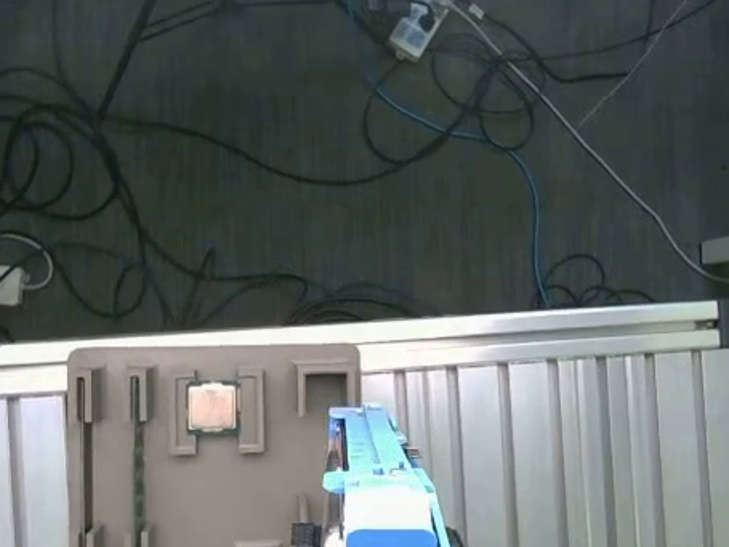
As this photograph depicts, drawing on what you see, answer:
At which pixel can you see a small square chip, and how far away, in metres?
[212, 406], 0.431 metres

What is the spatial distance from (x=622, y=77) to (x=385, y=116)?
0.522 meters

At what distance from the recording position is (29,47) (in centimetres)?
124.5

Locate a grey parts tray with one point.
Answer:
(116, 446)

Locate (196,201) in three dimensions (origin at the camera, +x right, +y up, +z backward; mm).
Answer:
(-334, 142, -1256)

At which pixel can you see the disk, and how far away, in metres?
(377, 478), 0.145 metres

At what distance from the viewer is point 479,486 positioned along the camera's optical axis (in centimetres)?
46.8

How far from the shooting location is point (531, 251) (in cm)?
133.7

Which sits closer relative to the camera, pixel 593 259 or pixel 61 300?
pixel 61 300

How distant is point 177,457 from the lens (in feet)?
1.435

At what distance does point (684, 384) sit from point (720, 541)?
125 mm

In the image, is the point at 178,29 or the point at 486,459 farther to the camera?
the point at 178,29

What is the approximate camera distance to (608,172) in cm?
136.8

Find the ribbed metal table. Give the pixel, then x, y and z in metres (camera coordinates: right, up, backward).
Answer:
(572, 446), at (0.158, -0.131, -0.478)

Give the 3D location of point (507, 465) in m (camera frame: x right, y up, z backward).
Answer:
(0.107, -0.145, -0.472)

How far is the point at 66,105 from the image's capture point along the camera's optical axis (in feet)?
4.080

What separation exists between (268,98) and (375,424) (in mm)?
1176

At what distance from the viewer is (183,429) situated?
43.1 centimetres

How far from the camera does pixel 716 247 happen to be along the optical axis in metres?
1.375

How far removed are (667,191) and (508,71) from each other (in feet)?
1.411
